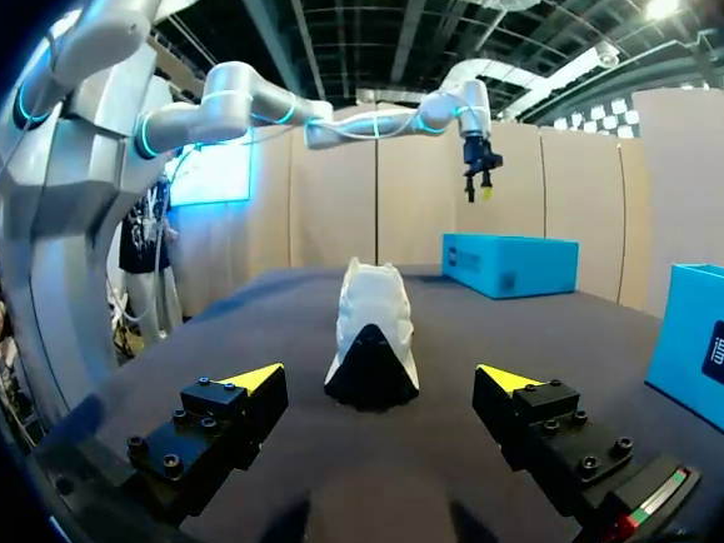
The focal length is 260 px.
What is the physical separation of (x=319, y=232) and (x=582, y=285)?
2.254 m

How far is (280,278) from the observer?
0.840 m

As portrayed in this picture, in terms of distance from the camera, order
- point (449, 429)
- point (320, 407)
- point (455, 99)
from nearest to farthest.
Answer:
point (449, 429)
point (320, 407)
point (455, 99)

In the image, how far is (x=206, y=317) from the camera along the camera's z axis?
0.450m

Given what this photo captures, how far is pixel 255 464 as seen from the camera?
0.461ft

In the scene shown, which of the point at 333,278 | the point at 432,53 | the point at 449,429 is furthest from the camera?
the point at 432,53

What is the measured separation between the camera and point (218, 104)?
0.399 metres

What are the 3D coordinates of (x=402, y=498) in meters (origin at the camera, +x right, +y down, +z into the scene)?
(0.022, 0.141, 0.117)

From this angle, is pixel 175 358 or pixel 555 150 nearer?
pixel 175 358

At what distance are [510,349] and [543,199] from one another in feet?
6.686

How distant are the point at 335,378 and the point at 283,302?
37.3 centimetres

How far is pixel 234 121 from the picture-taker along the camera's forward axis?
1.440 feet

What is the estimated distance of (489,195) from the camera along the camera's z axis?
0.625 meters

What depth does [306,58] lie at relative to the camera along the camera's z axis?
328.3 centimetres

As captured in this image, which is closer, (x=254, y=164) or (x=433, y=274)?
(x=433, y=274)

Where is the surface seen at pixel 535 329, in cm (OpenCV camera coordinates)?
(28.5, 9.7, 35.9)

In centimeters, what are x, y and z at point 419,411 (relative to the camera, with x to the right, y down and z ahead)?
(5.0, 12.5, 20.8)

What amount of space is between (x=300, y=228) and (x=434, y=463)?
206.3cm

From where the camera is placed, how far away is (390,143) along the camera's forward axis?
1.761 meters

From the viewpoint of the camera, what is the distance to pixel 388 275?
22.2 centimetres

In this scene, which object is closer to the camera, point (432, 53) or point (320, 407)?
point (320, 407)

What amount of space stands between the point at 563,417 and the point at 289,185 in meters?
2.228

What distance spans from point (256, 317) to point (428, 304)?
13.57 inches
